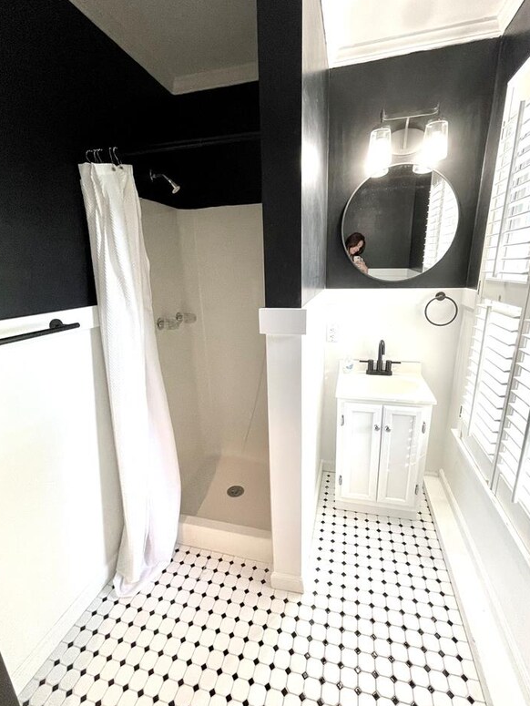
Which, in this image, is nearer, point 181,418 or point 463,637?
point 463,637

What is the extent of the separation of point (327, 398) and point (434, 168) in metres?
1.51

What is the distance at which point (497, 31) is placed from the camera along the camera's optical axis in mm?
1577

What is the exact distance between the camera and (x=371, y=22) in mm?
1583

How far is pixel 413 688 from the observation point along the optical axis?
1146 millimetres

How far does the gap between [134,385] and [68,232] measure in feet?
2.22

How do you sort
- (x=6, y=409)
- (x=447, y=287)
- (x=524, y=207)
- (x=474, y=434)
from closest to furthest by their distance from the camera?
(x=6, y=409)
(x=524, y=207)
(x=474, y=434)
(x=447, y=287)

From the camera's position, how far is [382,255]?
196 cm

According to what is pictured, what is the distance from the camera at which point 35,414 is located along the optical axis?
120 centimetres

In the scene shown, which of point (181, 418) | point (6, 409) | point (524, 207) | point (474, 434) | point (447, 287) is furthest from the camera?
point (181, 418)

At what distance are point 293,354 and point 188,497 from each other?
1.43 m

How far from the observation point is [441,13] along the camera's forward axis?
1532 millimetres

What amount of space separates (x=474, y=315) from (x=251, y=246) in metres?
1.38

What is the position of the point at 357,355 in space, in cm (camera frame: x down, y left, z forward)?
(2, -61, 214)

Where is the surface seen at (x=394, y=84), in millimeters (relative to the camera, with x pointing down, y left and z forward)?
(-1437, -695, 1755)

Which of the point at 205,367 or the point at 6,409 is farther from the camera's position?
the point at 205,367

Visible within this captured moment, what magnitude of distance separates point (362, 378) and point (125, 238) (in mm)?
1517

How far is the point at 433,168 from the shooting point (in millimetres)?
1786

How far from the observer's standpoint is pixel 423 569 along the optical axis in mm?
1605

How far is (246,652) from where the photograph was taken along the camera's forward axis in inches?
50.4

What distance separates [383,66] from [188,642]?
293 cm

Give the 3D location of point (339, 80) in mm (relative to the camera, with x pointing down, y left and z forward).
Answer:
(-1504, -411, 1819)

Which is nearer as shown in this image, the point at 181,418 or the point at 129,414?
the point at 129,414
